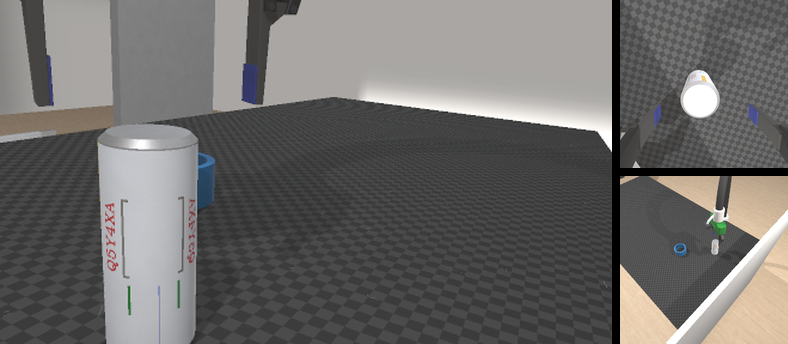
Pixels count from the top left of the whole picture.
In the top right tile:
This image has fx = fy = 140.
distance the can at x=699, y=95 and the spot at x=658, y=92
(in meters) ~0.167 m.
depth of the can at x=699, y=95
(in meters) ~0.176 m.
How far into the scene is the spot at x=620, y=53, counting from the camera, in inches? ~11.2 in.
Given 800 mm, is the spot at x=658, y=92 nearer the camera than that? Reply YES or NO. YES.
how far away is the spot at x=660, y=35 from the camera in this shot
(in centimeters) ~28.3 cm.
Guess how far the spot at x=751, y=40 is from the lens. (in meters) ~0.296 m.
